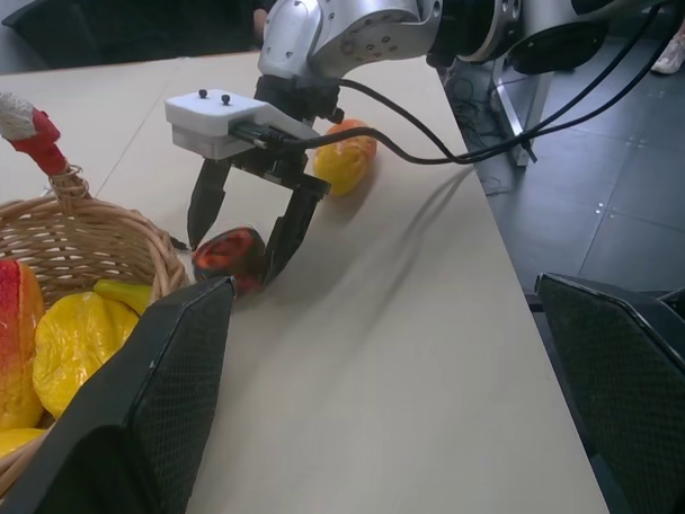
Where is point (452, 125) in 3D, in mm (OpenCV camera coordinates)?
(117, -141, 476)

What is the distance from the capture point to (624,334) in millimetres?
72

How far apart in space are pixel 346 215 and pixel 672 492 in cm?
33.7

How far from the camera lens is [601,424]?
78 millimetres

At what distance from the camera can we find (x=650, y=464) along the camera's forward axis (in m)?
0.066

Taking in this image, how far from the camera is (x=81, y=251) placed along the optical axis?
11.92 inches

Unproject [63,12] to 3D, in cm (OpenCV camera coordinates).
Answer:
(-54.9, -48.1, 85.6)

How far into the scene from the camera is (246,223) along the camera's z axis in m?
0.389

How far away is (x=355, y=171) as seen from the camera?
0.403m

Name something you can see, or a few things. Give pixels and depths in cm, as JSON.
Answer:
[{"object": "tape measure", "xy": [229, 255], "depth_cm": 31.8}]

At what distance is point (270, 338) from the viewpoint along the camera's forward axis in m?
0.305

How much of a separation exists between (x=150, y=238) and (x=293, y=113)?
0.124m

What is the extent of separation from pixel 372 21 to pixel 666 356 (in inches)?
10.18

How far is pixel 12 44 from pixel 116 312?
0.813m

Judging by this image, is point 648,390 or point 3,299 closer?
point 648,390

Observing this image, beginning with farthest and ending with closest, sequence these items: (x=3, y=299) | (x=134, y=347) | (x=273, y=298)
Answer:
(x=273, y=298) → (x=3, y=299) → (x=134, y=347)

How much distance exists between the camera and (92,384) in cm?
6.0

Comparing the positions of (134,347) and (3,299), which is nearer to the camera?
(134,347)
